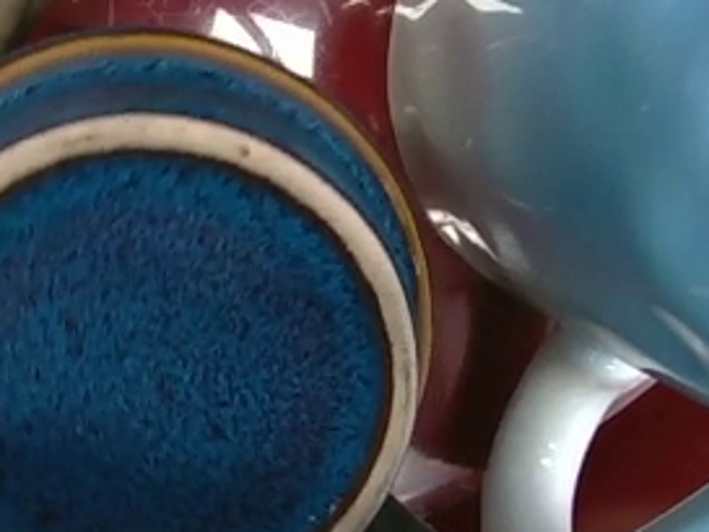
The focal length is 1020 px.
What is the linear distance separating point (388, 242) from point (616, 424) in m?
0.107

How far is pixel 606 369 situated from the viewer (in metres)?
0.159

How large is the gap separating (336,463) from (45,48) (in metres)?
0.050

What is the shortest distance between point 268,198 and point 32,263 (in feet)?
0.071

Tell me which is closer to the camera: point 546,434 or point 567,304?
point 567,304

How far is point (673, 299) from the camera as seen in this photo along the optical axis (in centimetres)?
10.3

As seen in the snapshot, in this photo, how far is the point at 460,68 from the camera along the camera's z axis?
0.453 feet

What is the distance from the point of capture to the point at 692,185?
0.095m

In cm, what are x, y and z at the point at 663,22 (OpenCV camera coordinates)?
(2.6, -2.1, 9.5)

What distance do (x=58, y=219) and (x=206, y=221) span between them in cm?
1.3

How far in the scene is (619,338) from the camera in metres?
0.125

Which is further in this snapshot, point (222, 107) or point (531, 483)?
point (531, 483)

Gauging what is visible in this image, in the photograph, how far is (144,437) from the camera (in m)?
0.092

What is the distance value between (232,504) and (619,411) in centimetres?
11.2

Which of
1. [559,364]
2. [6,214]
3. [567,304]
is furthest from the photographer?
[559,364]

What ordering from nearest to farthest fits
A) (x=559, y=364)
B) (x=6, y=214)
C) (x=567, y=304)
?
(x=6, y=214) → (x=567, y=304) → (x=559, y=364)

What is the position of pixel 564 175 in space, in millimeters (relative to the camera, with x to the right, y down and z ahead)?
(22, -9, 113)

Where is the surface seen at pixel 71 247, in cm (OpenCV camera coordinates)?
(-2.5, -0.2, 8.8)

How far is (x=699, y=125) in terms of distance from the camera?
0.093 meters

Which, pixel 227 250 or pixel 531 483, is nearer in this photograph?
pixel 227 250

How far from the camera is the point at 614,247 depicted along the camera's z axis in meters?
0.107

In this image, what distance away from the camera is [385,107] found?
0.172 m
